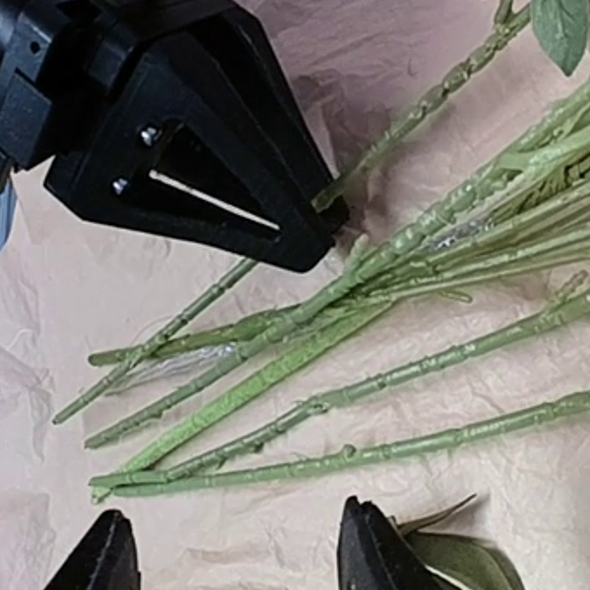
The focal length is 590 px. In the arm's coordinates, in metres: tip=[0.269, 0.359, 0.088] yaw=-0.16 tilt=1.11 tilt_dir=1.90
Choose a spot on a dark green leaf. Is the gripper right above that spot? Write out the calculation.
Dark green leaf: at (464, 559)
Going straight down, the gripper lands at: (424, 513)
Offset right in the picture ≈ 0.011 m
Offset up in the picture ≈ -0.013 m
Picture right, in the arm's axes = (cos(yaw), sin(yaw)) = (cos(-0.16), sin(-0.16)) = (0.987, -0.159)
Picture up, in the arm's axes = (-sin(yaw), cos(yaw)) = (0.159, 0.987)
Move = offset right × picture right + offset up × picture up = 0.011 × (0.987, -0.159) + (-0.013) × (0.159, 0.987) = (0.009, -0.015) m
Goal = tip + move = (0.269, 0.359) + (0.009, -0.015) = (0.278, 0.344) m
Length of the move = √(0.009² + (-0.015)²) = 0.017 m
Lined up (within 0.02 m)? 0.017 < 0.02, so yes
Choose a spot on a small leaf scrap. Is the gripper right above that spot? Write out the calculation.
Small leaf scrap: at (561, 4)
Going straight down, the gripper lands at: (424, 513)
Offset right in the picture ≈ 0.075 m
Offset up in the picture ≈ 0.118 m
Picture right, in the arm's axes = (cos(yaw), sin(yaw)) = (cos(-0.16), sin(-0.16)) = (0.987, -0.159)
Picture up, in the arm's axes = (-sin(yaw), cos(yaw)) = (0.159, 0.987)
Move = offset right × picture right + offset up × picture up = 0.075 × (0.987, -0.159) + 0.118 × (0.159, 0.987) = (0.093, 0.105) m
Goal = tip + move = (0.269, 0.359) + (0.093, 0.105) = (0.362, 0.464) m
Length of the move = √(0.093² + 0.105²) = 0.140 m
Lined up (within 0.02 m)? 0.140 ≥ 0.02, so no
